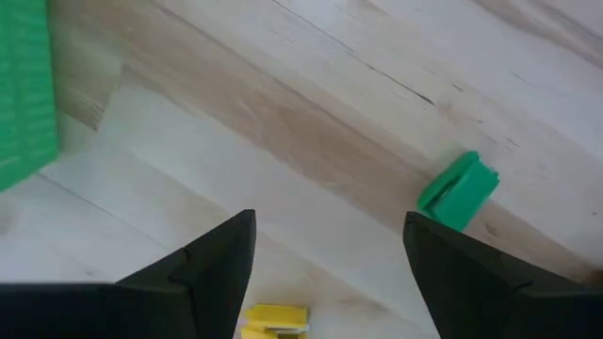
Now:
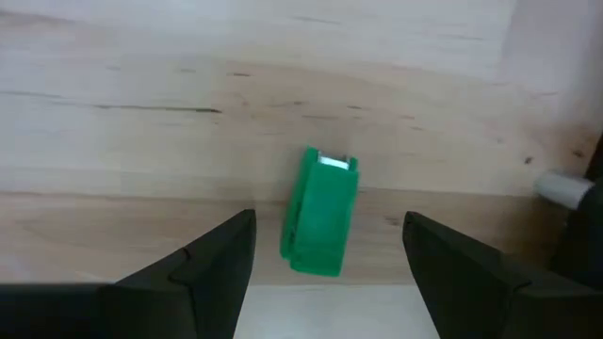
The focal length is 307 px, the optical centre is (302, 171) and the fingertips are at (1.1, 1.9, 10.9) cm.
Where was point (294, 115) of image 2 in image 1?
[473, 128]
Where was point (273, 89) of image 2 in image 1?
[471, 106]
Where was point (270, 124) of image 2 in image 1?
[456, 126]
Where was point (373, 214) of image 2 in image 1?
[480, 218]
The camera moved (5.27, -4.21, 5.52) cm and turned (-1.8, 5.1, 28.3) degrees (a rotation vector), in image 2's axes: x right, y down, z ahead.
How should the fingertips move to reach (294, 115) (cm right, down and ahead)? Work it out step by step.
Match in image 1: (473, 128)
Lens distortion: small
Corrected for the turn = (473, 128) rotated by (1.8, -5.1, -28.3) degrees = (400, 53)
Parallax in x = 400 - 294 = 106 px
Pixels from centre = 400 - 302 = 98 px
Depth = (focal length * move right - pixels from centre * move ahead) / parallax = (307 * 5.27 - 98 * 5.52) / 106 = (1617.89 - 540.96) / 106 = 1076.93 / 106 = 10.2 cm
Right of the camera = (x - centre x) * depth / focal length = (294 - 302) * 10.2 / 307 = -0.3 cm
Down from the camera = (y - centre y) * depth / focal length = (115 - 171) * 10.2 / 307 = -1.9 cm
From the fingertips = (right, down, depth) - fingertips = (-0.3, -1.9, 10.2) - (1.1, 1.9, 10.9) = (-1.4, -3.8, -0.7) cm
If I closed now, would that point be between the fingertips? no
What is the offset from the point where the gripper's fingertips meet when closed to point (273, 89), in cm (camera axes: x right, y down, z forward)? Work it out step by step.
Match in image 1: (471, 106)
Lens distortion: small
Corrected for the turn = (471, 106) rotated by (1.8, -5.1, -28.3) degrees = (389, 35)
Parallax in x = 389 - 273 = 116 px
Pixels from centre = 389 - 302 = 87 px
Depth = (focal length * move right - pixels from centre * move ahead) / parallax = (307 * 5.27 - 87 * 5.52) / 116 = (1617.89 - 480.24) / 116 = 1137.65 / 116 = 9.8 cm
Right of the camera = (x - centre x) * depth / focal length = (273 - 302) * 9.8 / 307 = -0.9 cm
Down from the camera = (y - centre y) * depth / focal length = (89 - 171) * 9.8 / 307 = -2.6 cm
From the fingertips = (right, down, depth) - fingertips = (-0.9, -2.6, 9.8) - (1.1, 1.9, 10.9) = (-2.0, -4.5, -1.1) cm
If I closed now, would that point be between the fingertips? no
